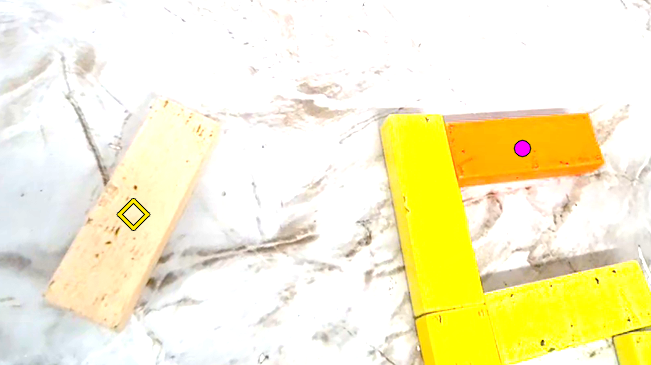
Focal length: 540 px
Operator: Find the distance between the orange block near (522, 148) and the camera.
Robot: 281 millimeters.
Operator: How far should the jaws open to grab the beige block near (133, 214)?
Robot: 30 millimeters.
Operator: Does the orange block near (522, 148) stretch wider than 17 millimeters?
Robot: Yes.
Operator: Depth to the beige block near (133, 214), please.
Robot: 215 millimeters.
